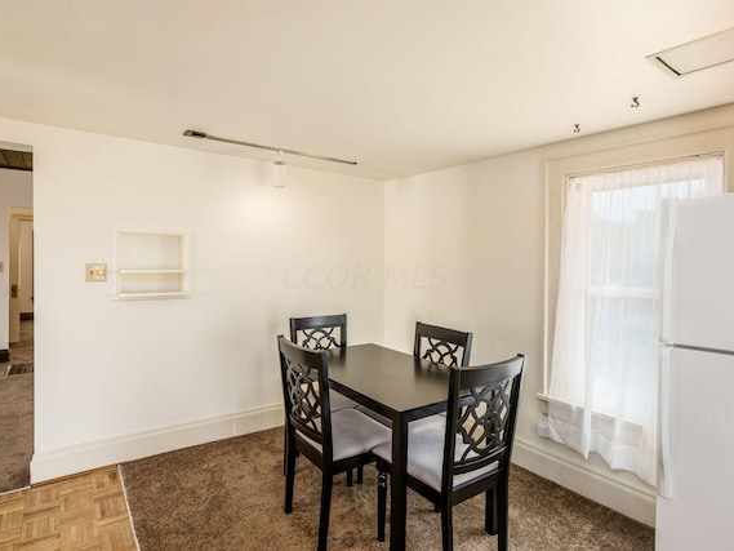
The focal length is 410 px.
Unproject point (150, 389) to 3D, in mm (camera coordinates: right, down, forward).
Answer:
(-1545, 809, 2931)

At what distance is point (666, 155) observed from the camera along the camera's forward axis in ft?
7.23

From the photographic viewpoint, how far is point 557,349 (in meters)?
2.62

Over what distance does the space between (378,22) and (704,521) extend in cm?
202

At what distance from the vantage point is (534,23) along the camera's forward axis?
1389 mm

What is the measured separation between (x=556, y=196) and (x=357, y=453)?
2.00m

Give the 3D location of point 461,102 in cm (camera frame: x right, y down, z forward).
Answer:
(47, -87, 208)

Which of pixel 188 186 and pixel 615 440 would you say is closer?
pixel 615 440

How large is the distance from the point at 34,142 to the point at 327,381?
2.31 m

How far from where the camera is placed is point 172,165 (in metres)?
2.96

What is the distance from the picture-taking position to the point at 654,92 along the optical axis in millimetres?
1891

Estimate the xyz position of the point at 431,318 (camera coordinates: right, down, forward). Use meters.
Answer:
(0.57, 0.37, 3.64)

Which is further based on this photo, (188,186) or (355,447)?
(188,186)

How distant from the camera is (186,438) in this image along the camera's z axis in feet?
10.0

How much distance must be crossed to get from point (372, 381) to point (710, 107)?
217cm

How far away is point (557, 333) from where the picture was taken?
8.60ft

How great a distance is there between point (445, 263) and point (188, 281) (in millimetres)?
2037

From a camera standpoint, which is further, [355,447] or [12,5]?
[355,447]

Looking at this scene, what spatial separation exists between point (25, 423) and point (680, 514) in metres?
4.44

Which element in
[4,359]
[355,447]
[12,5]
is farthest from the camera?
[4,359]

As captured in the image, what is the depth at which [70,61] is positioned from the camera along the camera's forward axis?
5.54 feet

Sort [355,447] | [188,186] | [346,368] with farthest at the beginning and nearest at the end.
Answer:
[188,186] > [346,368] > [355,447]

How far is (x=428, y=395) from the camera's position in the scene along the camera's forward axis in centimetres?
199
